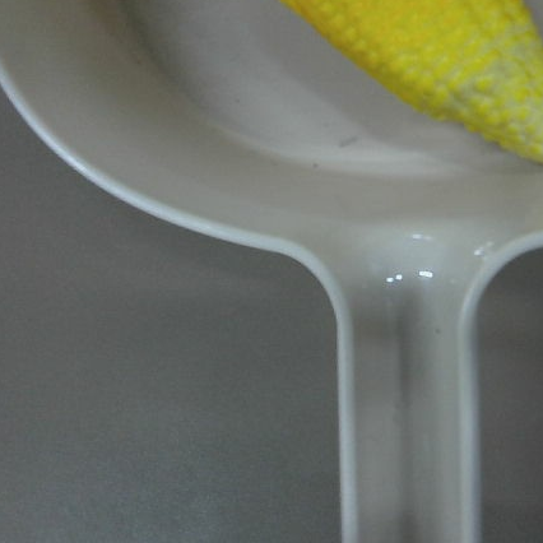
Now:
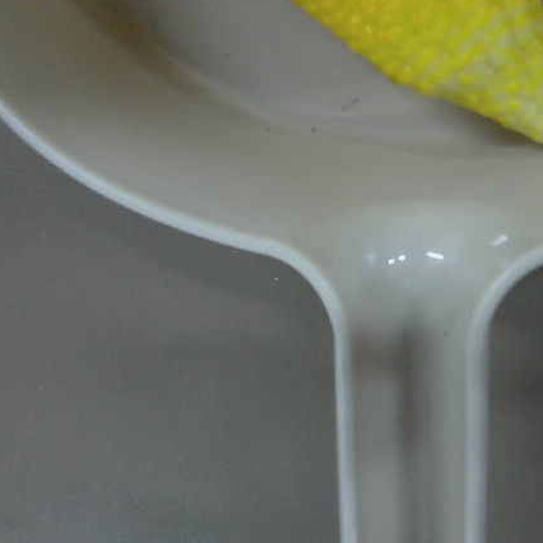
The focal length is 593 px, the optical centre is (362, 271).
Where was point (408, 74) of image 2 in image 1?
moved
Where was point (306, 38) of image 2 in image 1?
out of view
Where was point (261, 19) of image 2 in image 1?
out of view
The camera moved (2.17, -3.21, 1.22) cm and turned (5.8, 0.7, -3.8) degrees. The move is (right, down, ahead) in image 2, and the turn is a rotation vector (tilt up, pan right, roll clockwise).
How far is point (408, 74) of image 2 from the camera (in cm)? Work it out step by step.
Match in image 1: it moved, so can't triangulate
Depth ≈ 13.7 cm
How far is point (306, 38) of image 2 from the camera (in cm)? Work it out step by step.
Match in image 1: out of view, so can't triangulate
Depth ≈ 16.9 cm
